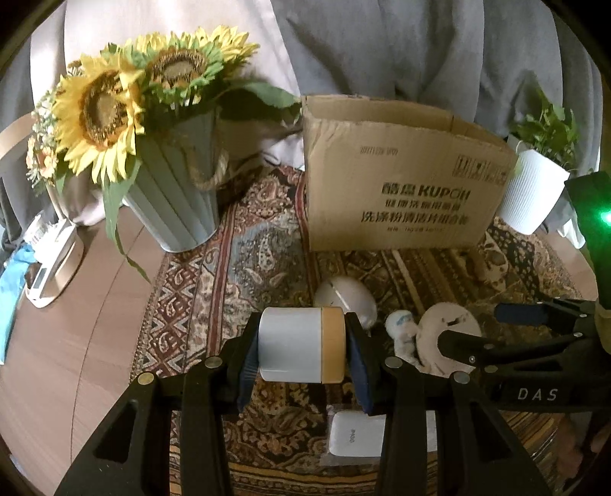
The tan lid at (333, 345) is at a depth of 9.5 cm.
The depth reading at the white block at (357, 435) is 12.5 cm.
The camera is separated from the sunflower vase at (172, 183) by 20.0 cm.
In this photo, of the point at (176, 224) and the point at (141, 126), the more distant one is the point at (176, 224).
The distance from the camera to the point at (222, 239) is 29.0 cm.
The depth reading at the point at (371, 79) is 25.8 cm.
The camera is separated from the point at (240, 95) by 24.7 cm.
